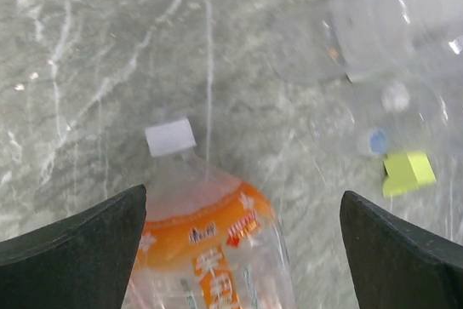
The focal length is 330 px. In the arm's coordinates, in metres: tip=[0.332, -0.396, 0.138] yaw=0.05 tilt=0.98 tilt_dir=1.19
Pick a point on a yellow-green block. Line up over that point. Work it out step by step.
Yellow-green block: at (408, 170)
Where the gripper would land: (165, 175)
Offset right in the image ≈ 0.241 m
Offset up in the image ≈ -0.001 m
Image right, in the arm's axes = (cos(yaw), sin(yaw)) = (cos(0.05), sin(0.05)) = (0.999, 0.050)
Image up, in the arm's axes = (-sin(yaw), cos(yaw)) = (-0.050, 0.999)
Move = offset right * image right + offset up * image up = 0.241 * (0.999, 0.050) + (-0.001) * (-0.050, 0.999) = (0.241, 0.011) m
New position = tip + move = (0.332, -0.396) + (0.241, 0.011) = (0.573, -0.385) m
Length of the move = sqrt(0.241^2 + 0.011^2) = 0.241 m
Lined up already (within 0.02 m)? 0.241 >= 0.02, so no
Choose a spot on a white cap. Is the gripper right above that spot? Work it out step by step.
White cap: at (170, 137)
Where the gripper would land: (165, 175)
Offset right in the image ≈ 0.003 m
Offset up in the image ≈ 0.029 m
Image right, in the arm's axes = (cos(yaw), sin(yaw)) = (cos(0.05), sin(0.05)) = (0.999, 0.050)
Image up, in the arm's axes = (-sin(yaw), cos(yaw)) = (-0.050, 0.999)
Move = offset right * image right + offset up * image up = 0.003 * (0.999, 0.050) + 0.029 * (-0.050, 0.999) = (0.002, 0.029) m
New position = tip + move = (0.332, -0.396) + (0.002, 0.029) = (0.334, -0.367) m
Length of the move = sqrt(0.002^2 + 0.029^2) = 0.029 m
Lined up (within 0.02 m)? 0.029 >= 0.02, so no
